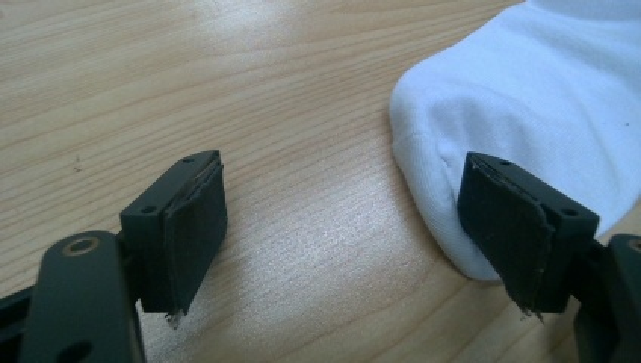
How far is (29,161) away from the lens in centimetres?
11.0

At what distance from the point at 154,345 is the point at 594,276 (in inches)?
4.04

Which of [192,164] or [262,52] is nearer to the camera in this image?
[192,164]

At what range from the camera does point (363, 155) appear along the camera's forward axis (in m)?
0.115

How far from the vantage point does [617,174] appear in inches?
4.42

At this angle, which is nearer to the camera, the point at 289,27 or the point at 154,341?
the point at 154,341

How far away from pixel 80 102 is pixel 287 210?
8.9 cm

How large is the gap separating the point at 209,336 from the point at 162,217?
0.045 metres

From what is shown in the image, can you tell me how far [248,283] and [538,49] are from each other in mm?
144

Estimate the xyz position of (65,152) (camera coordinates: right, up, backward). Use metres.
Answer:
(-0.088, 0.010, -0.112)

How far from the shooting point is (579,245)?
60 mm

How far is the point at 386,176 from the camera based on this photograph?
0.112 metres

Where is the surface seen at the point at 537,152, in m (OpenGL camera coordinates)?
(0.065, 0.009, -0.098)

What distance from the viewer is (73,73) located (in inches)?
4.99

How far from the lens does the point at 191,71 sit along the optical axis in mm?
129

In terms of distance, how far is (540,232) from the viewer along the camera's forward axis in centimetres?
6.2

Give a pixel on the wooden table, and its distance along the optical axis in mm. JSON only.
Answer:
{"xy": [227, 46], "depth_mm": 135}

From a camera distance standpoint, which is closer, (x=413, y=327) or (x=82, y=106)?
(x=413, y=327)
